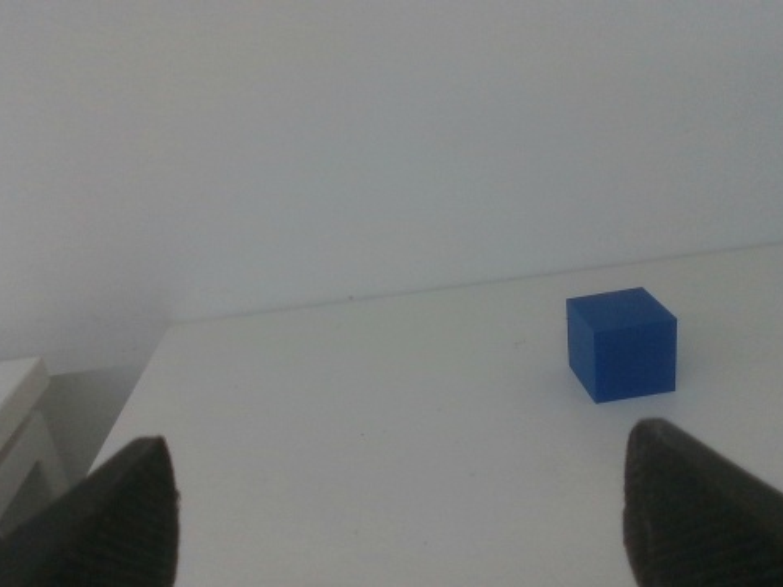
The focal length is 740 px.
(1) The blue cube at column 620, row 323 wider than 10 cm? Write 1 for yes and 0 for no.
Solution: 0
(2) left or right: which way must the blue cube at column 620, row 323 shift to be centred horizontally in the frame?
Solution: Left
